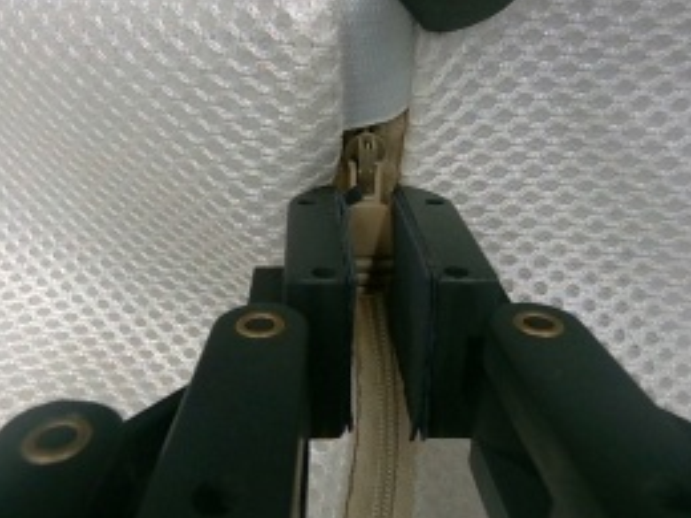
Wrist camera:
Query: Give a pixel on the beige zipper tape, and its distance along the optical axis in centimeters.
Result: 376,434, 10.5 cm
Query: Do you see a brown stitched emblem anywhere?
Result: No
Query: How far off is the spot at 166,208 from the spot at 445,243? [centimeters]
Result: 7.3 cm
